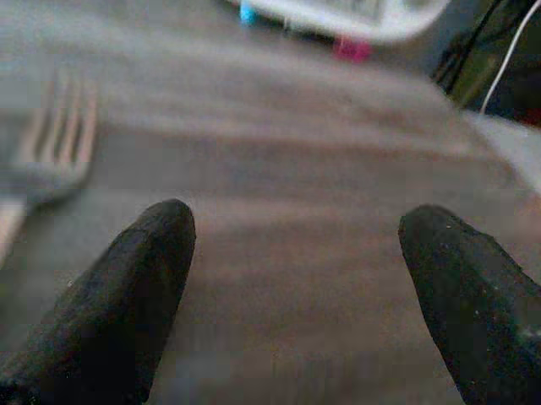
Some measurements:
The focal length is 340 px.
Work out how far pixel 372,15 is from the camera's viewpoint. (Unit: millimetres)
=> 294 millimetres
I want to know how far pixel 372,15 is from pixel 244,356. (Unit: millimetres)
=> 300 millimetres
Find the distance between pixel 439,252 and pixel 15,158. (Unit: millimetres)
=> 135 millimetres
